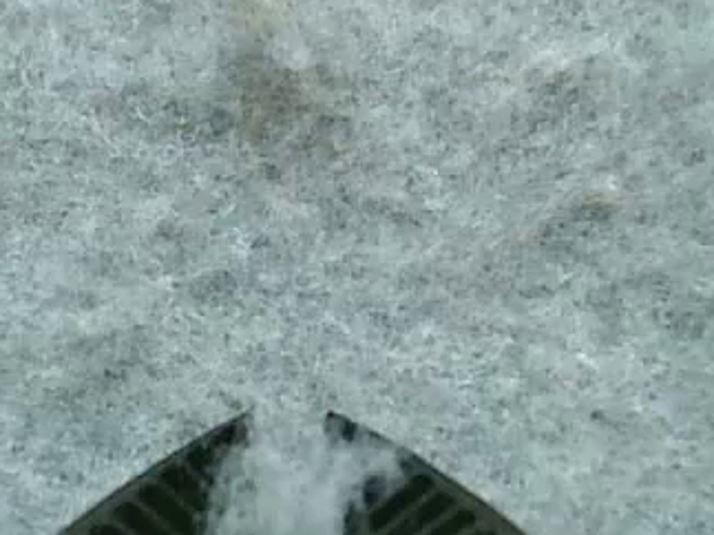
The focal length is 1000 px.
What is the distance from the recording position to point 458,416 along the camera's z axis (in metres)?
0.136

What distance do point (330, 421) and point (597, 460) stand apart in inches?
1.42

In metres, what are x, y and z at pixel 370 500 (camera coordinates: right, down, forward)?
(0.002, 0.028, 0.118)

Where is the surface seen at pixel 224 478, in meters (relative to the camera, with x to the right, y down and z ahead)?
(-0.017, 0.027, 0.124)

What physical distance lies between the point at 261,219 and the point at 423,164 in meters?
0.024

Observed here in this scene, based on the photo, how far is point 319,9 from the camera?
0.473 feet

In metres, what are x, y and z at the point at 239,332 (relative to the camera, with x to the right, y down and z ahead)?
(-0.016, 0.009, 0.138)

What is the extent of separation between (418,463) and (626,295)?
39mm

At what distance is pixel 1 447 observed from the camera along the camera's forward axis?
137 mm

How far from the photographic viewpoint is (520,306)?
0.452ft

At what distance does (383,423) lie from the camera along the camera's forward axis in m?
0.136

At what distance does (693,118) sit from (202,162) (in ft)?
0.223

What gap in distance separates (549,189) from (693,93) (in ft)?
0.077

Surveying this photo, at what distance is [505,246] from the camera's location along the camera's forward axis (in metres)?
0.139

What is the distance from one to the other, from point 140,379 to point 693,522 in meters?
0.077

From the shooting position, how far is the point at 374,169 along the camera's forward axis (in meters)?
0.141

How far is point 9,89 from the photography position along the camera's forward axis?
144 mm

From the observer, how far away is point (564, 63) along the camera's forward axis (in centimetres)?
14.2
